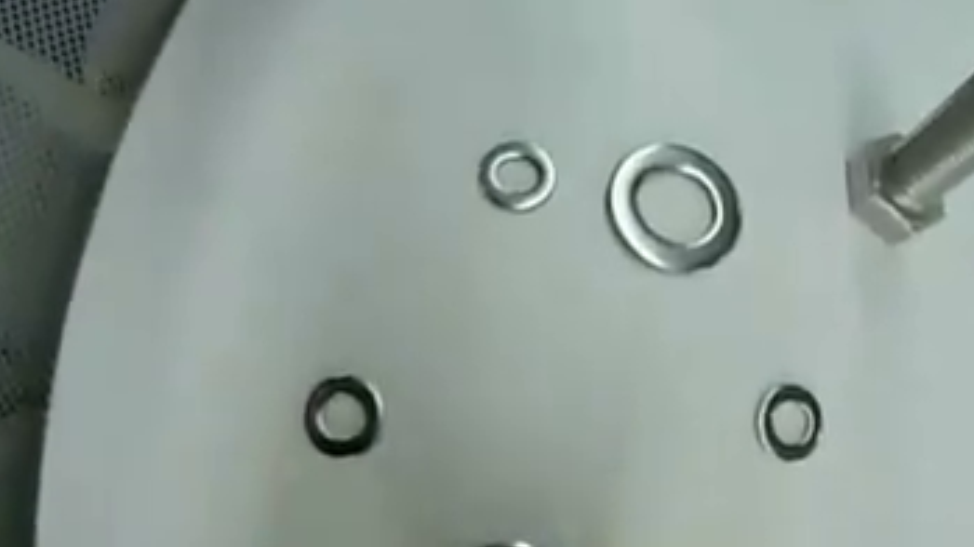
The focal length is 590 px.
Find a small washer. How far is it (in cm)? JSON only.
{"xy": [514, 152], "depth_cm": 14.8}
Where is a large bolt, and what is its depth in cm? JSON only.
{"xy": [900, 177], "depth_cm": 12.7}
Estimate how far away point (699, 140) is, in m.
0.148
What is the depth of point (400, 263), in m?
0.143
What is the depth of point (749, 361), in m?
0.137
